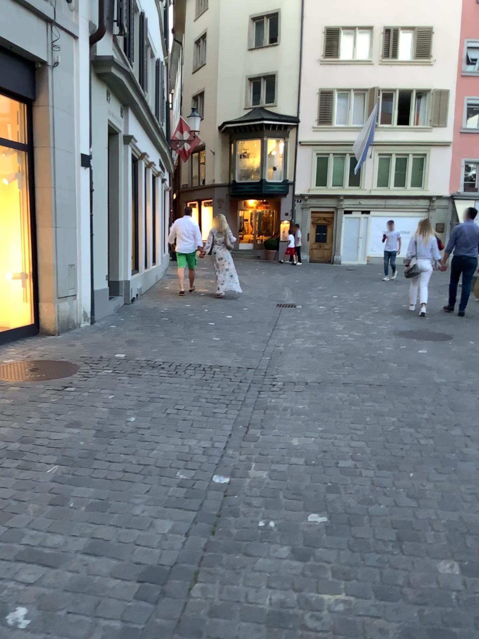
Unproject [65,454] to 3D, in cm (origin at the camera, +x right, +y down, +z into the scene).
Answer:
(-102, 83, 310)

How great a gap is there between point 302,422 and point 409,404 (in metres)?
0.96

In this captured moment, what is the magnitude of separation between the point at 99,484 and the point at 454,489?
6.07 ft

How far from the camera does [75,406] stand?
3.91 m

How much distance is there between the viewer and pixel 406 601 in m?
1.92

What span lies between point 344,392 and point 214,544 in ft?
7.79

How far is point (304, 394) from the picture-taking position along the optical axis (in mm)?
4348

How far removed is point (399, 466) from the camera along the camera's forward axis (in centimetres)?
302

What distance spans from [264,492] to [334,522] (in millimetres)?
441

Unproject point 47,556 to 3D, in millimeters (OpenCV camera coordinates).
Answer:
(-782, 999, 2160)

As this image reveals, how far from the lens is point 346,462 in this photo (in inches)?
122

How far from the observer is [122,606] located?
1.89m

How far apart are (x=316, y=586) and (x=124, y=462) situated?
4.67 ft

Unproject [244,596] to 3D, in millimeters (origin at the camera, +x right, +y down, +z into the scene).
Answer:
(22, 1051, 1952)

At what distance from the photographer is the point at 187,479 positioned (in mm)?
2881

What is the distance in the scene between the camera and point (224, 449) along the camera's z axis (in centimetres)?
329

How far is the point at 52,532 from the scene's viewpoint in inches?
91.7
